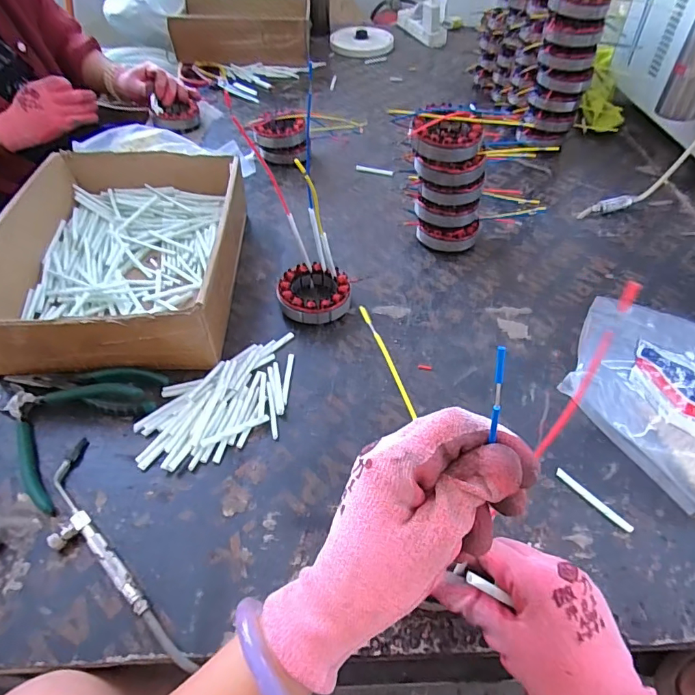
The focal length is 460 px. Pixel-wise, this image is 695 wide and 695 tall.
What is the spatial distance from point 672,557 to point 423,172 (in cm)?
48.6

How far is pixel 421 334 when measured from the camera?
0.535 m

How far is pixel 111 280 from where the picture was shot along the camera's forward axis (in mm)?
551

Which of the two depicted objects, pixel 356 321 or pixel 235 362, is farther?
pixel 356 321

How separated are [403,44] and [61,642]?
1.357 metres

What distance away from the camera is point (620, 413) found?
0.392 metres

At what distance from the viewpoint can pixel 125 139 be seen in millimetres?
667

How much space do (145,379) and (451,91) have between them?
90.4 centimetres

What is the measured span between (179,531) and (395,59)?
1.166m

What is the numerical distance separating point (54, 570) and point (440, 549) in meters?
0.333

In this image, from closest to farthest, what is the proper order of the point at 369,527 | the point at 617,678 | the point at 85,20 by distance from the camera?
the point at 369,527
the point at 617,678
the point at 85,20

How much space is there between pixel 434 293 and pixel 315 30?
38.67 inches

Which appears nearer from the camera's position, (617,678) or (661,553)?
(617,678)

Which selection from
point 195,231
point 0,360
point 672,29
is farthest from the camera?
point 672,29

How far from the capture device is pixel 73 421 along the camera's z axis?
1.455 feet

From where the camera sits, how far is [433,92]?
1.011 m

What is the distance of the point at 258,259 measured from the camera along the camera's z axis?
625 millimetres

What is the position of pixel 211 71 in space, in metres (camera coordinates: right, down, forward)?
(-0.298, -0.603, 1.044)

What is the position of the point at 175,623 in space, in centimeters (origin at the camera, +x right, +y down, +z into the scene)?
(-12.7, 20.5, 33.4)

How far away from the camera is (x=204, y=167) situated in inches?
25.48

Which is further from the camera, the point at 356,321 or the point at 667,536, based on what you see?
the point at 356,321

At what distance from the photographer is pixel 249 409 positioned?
1.493 ft

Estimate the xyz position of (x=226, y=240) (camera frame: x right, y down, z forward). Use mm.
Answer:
(-136, -120, 527)
